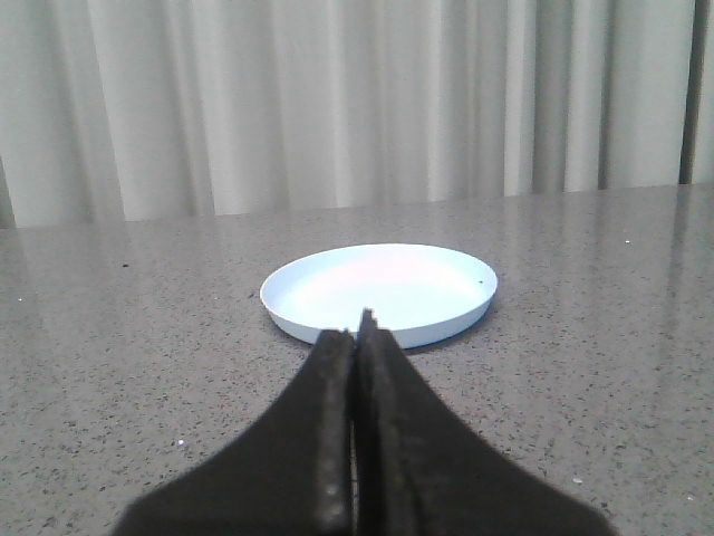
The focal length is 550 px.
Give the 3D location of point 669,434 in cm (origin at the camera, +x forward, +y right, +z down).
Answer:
(26.3, 14.9, 9.1)

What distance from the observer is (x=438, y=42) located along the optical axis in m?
0.712

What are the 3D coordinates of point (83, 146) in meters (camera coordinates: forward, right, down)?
(0.757, -0.377, -0.132)

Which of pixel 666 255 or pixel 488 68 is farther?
pixel 488 68

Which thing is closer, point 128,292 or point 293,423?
point 293,423

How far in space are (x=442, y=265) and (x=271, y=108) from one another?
1.238ft

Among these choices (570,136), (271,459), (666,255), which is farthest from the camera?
(570,136)

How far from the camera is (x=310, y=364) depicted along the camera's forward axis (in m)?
0.102

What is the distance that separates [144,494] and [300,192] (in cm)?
56.8

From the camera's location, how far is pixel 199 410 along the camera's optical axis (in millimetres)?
308

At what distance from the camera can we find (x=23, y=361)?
0.380m

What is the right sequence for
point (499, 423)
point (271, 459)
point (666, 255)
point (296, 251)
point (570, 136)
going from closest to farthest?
point (271, 459)
point (499, 423)
point (666, 255)
point (296, 251)
point (570, 136)

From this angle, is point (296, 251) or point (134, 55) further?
point (134, 55)

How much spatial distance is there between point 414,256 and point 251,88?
14.28 inches

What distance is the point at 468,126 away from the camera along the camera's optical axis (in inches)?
29.98

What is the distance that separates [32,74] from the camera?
718mm

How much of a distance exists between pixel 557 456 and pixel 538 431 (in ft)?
0.061

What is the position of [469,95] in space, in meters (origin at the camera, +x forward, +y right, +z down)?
(0.750, 0.152, -0.202)

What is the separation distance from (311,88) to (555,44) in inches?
13.06

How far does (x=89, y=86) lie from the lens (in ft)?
2.386

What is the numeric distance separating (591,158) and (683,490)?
24.33 inches

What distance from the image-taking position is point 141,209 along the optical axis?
2.508ft

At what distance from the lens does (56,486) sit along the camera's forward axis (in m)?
0.256
